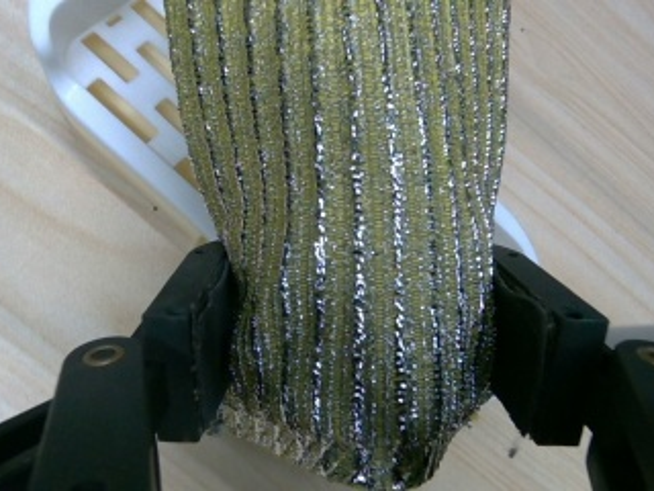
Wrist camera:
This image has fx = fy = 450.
Prompt: I'm trying to figure out if the surface at <240, 459> or the green-and-silver scouring sponge seen at <344, 236> is closer to the camera. Which?
Response: green-and-silver scouring sponge seen at <344, 236>

Prompt: Which one is farther, camera-wise: the surface at <315, 346> or the surface at <634, 58>?
Response: surface at <634, 58>

Prompt: Looking at this photo, what's the depth of the surface at <471, 359>, in centimetres? Number only.
Response: 7.8

Prompt: Let me check the distance from the green-and-silver scouring sponge seen at <344, 236> to the surface at <240, 459>. [centimetres] Number only.
Response: 8.5

Prompt: Along the viewing direction, how far away is the surface at <219, 119>, in centimetres? Number only.
Response: 7.4

